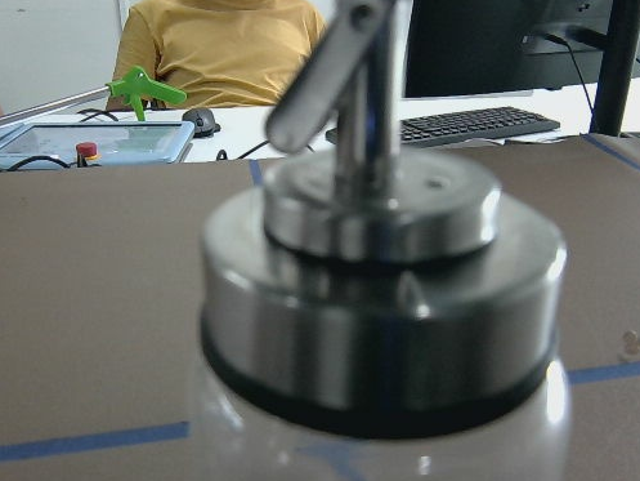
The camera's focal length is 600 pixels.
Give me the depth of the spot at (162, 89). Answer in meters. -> 1.103 m
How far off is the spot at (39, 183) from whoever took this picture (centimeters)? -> 56.8 cm
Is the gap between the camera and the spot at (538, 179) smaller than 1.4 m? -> yes
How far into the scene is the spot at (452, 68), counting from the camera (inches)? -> 30.6 in
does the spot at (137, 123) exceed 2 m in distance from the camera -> no
